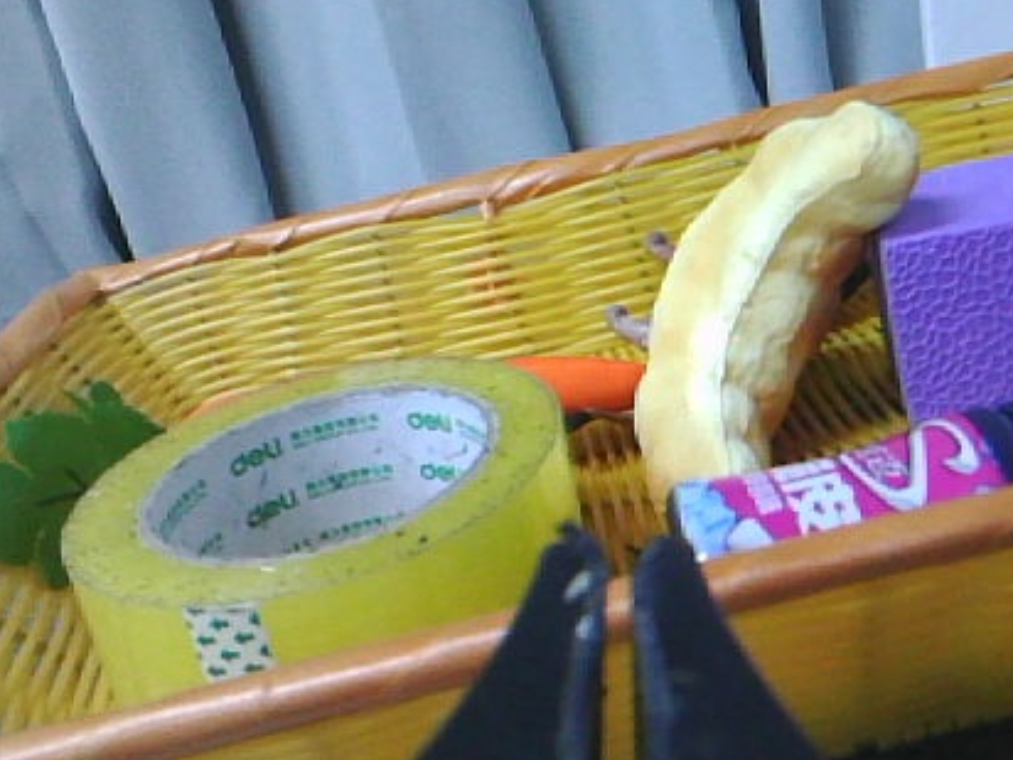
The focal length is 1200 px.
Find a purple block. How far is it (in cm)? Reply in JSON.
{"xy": [1006, 261], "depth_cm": 30.1}
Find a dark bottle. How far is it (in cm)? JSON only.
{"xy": [974, 451], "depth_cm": 22.4}
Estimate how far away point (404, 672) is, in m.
0.174
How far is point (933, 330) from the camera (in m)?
0.309
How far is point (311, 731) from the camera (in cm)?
17.9
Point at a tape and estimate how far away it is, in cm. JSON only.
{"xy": [352, 505], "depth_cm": 31.4}
